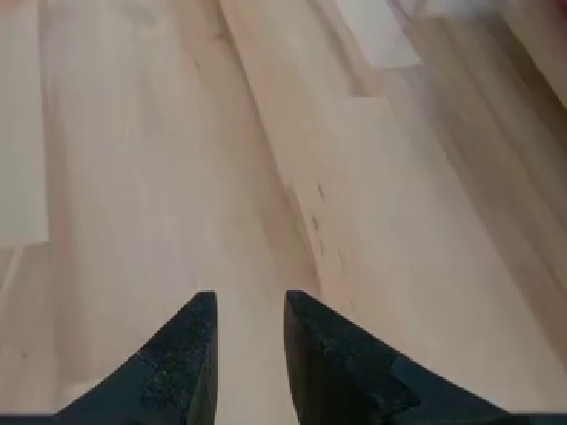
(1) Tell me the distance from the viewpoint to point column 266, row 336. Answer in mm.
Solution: approximately 251 millimetres
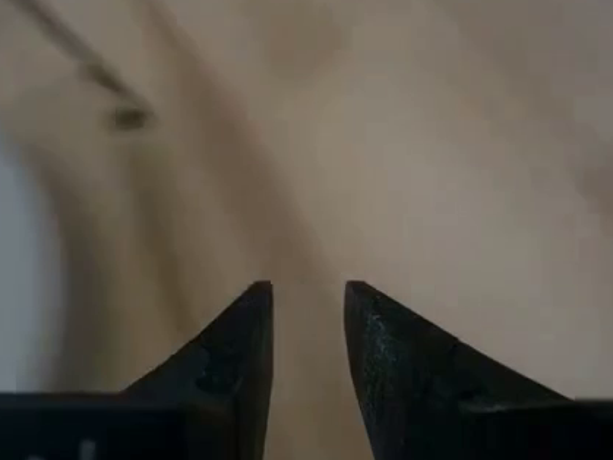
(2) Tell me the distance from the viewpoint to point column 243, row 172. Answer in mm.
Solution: approximately 231 millimetres
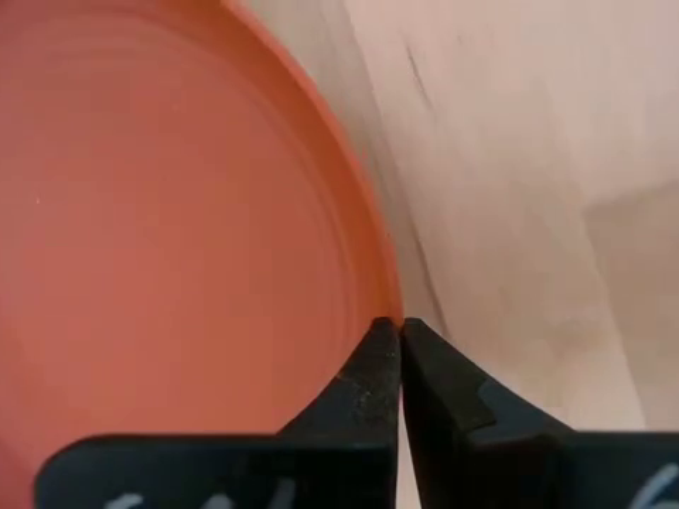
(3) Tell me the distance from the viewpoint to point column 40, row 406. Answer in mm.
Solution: approximately 182 millimetres
